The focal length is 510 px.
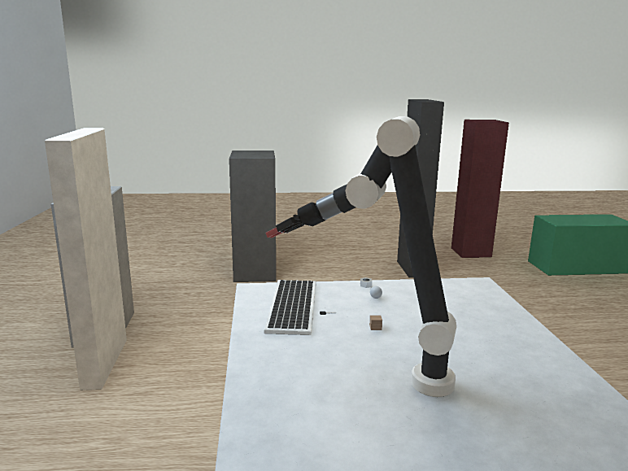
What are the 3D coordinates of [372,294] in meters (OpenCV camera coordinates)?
(0.188, 0.186, 1.619)

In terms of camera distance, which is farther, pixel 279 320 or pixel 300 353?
pixel 279 320

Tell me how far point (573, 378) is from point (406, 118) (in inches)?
29.28

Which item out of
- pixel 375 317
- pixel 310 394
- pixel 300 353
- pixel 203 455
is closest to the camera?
pixel 310 394

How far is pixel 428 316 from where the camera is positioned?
1.107m

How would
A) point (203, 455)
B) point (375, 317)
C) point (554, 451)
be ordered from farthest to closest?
point (203, 455) → point (375, 317) → point (554, 451)

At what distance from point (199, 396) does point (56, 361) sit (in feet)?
2.560

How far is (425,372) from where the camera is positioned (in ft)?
3.782

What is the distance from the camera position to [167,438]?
1929 mm

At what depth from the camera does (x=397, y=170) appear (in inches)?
41.05

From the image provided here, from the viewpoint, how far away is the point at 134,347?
2.557 meters

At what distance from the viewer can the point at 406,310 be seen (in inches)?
61.32

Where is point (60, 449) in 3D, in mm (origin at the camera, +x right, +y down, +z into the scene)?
(-925, 781, 1863)

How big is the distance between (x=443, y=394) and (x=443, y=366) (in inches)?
2.46

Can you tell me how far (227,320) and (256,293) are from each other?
4.154 ft

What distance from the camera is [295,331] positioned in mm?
1395

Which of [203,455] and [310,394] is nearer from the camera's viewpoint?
[310,394]

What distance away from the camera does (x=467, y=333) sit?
4.659 ft

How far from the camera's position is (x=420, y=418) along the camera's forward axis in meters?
1.066

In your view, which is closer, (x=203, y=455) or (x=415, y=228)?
(x=415, y=228)

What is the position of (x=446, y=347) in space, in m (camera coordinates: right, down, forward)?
(0.285, 0.242, 1.099)

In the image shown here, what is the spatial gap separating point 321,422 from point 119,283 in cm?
175.0

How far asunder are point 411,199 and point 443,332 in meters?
0.295
